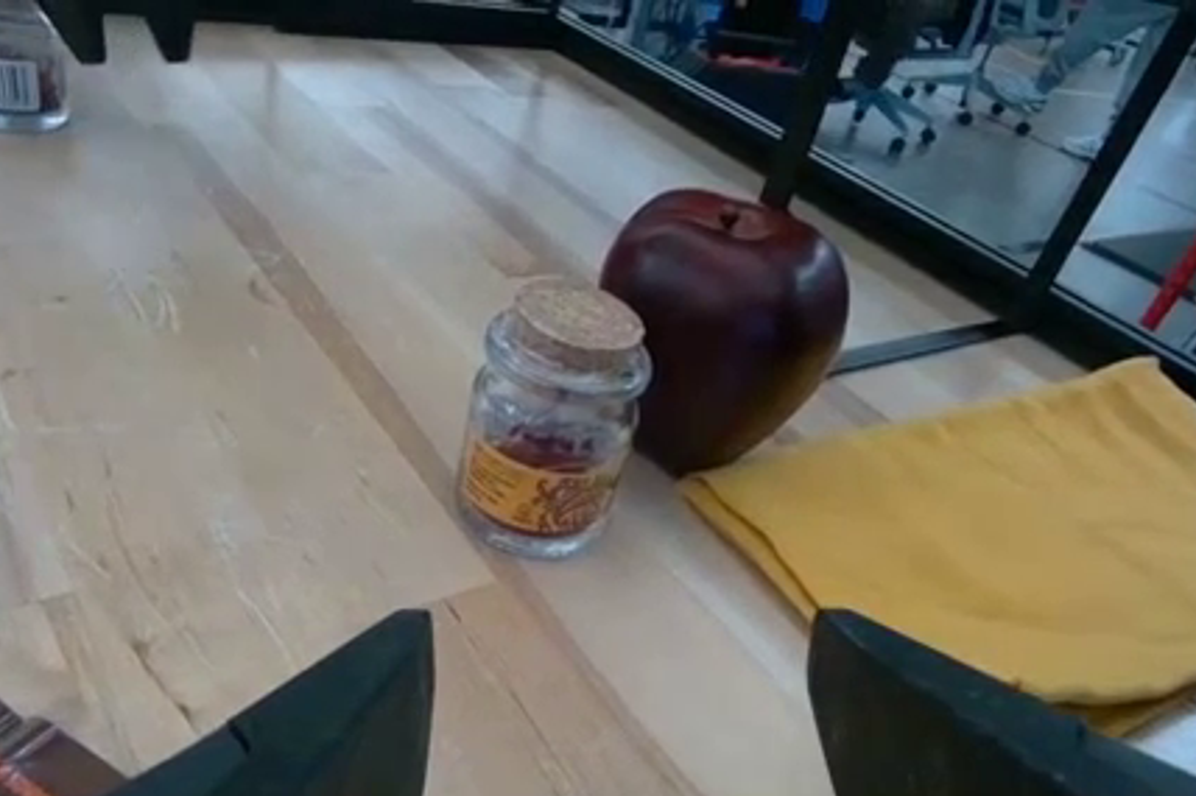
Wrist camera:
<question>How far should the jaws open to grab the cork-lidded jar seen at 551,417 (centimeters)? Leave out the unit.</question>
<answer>4.0</answer>
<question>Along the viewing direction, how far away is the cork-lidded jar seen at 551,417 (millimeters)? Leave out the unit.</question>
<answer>205</answer>
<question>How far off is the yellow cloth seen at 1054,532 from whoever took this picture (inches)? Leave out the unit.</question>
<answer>10.9</answer>
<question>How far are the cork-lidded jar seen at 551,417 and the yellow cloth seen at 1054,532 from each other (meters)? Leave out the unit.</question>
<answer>0.172</answer>
